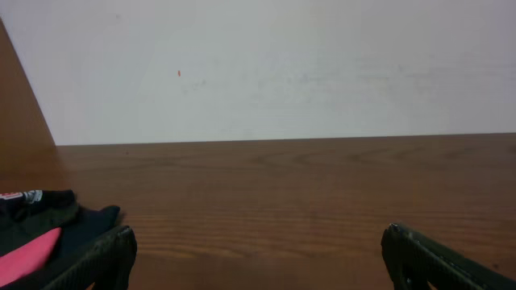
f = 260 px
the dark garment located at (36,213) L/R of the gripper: left
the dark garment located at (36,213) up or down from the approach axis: down
